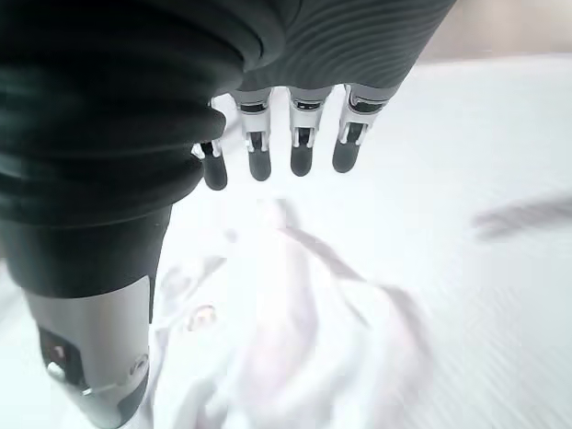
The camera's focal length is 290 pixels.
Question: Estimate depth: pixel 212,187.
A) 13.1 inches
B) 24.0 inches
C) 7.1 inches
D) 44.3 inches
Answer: C

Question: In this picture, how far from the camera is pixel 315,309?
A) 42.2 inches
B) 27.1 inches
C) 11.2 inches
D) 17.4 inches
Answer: C

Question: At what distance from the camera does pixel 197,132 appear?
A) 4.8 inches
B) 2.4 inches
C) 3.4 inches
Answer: B

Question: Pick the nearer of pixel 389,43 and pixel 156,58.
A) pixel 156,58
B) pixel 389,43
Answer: A

